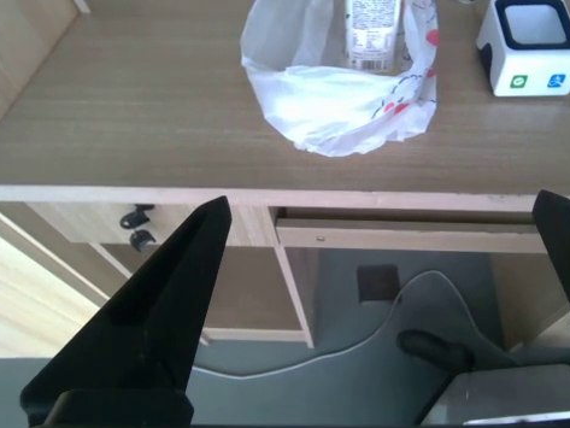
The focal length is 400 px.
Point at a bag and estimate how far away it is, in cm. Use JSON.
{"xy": [339, 109], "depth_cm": 38.7}
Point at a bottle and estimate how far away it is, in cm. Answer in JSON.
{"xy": [365, 46], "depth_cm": 45.9}
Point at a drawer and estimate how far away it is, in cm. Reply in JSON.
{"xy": [84, 222], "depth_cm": 49.5}
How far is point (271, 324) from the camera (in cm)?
93.9
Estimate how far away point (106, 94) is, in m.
0.489
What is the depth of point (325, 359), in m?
1.003
